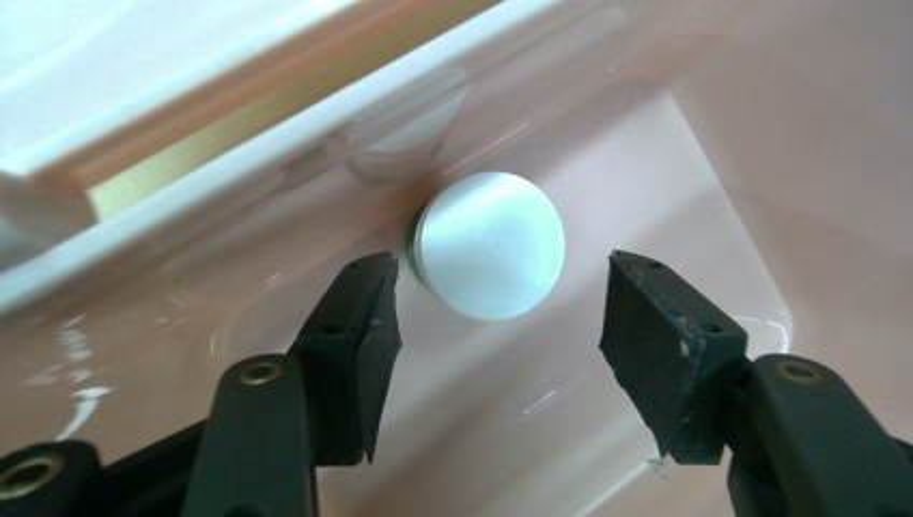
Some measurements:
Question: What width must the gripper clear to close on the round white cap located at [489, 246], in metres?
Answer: 0.040

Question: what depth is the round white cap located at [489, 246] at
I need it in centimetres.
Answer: 12.4

